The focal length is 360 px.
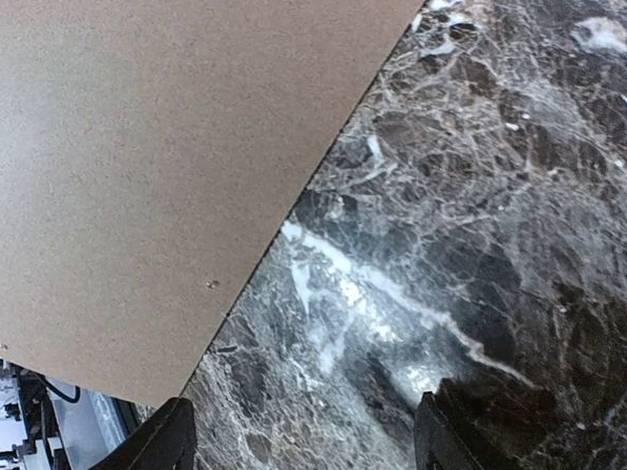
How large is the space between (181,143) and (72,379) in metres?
0.149

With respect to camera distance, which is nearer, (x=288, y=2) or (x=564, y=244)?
(x=564, y=244)

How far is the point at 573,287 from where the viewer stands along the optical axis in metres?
0.074

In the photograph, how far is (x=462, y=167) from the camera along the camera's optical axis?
0.096m

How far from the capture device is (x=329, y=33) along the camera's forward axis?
106mm

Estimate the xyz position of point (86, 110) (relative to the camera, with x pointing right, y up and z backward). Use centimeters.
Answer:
(-7.9, 4.4, -10.3)

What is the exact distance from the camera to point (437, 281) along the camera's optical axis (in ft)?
0.324

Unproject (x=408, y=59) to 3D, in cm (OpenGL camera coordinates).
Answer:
(3.2, 5.8, -10.7)

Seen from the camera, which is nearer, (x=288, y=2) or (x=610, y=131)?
(x=610, y=131)

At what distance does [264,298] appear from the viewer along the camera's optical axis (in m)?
0.146

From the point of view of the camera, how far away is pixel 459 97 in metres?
0.097

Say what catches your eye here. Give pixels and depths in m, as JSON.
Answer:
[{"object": "board", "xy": [136, 162], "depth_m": 0.117}]

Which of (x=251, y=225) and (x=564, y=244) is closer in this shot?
(x=564, y=244)

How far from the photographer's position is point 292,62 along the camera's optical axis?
110 mm

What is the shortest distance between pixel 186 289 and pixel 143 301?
0.072ft

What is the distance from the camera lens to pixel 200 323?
0.530 ft

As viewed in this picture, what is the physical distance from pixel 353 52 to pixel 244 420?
0.525 feet

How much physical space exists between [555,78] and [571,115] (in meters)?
0.012
